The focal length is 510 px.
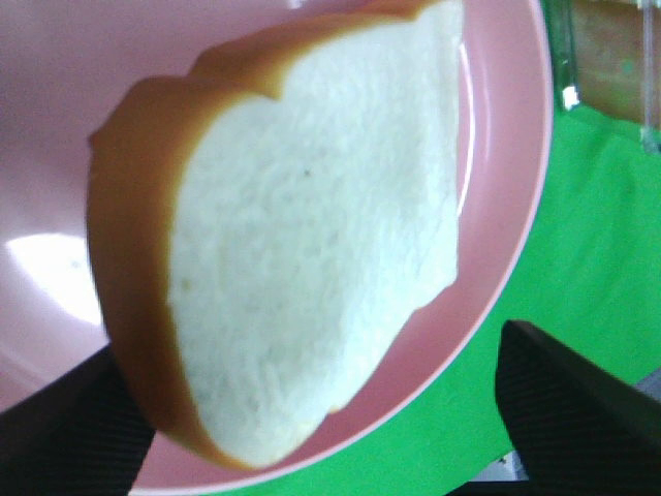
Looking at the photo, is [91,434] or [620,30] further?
[620,30]

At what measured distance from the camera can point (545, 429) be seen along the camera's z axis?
0.324 feet

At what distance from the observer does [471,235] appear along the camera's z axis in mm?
206

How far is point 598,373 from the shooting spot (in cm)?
9.2

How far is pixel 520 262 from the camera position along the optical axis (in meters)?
0.251

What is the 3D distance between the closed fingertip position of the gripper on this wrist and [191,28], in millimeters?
95

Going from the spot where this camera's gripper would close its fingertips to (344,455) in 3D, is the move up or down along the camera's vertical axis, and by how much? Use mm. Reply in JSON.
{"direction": "down", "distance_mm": 79}

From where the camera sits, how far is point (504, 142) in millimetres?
191

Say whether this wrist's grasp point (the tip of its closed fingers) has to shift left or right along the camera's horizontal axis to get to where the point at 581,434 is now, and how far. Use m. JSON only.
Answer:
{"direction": "right", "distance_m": 0.043}

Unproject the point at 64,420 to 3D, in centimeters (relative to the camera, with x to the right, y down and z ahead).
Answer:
(-4.0, 3.0, 7.9)

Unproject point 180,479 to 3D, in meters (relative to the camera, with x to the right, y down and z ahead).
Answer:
(-0.050, 0.085, 0.172)

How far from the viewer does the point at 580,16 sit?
0.198m

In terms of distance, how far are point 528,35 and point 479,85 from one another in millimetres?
23

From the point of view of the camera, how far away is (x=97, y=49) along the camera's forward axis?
132mm

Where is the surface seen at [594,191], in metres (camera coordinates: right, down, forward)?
(0.132, -0.017, 0.256)

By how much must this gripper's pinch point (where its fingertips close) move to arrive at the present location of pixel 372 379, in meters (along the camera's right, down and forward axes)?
(0.018, 0.031, 0.087)

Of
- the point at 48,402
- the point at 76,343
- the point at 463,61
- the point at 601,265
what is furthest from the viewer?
the point at 601,265

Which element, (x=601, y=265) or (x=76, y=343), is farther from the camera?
(x=601, y=265)

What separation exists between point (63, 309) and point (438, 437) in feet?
0.675

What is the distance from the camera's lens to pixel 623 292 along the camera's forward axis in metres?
0.304

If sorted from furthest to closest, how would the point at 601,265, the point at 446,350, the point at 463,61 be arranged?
the point at 601,265
the point at 446,350
the point at 463,61

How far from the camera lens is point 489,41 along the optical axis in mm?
174

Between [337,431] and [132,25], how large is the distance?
0.155m

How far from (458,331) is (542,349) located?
106 mm

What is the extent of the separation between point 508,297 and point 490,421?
0.273ft

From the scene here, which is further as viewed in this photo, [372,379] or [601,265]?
[601,265]
